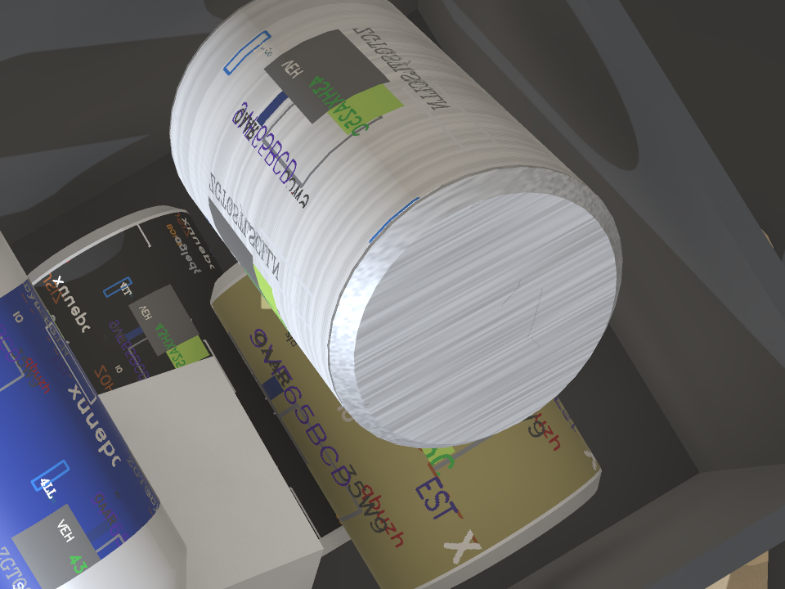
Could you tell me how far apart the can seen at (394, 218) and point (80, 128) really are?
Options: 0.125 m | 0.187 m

0.187 m

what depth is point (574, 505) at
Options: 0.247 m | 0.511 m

0.511 m

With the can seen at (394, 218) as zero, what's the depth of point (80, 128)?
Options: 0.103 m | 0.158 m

0.158 m

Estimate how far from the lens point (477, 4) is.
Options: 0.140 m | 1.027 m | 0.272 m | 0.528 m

0.528 m

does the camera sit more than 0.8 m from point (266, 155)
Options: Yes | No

No

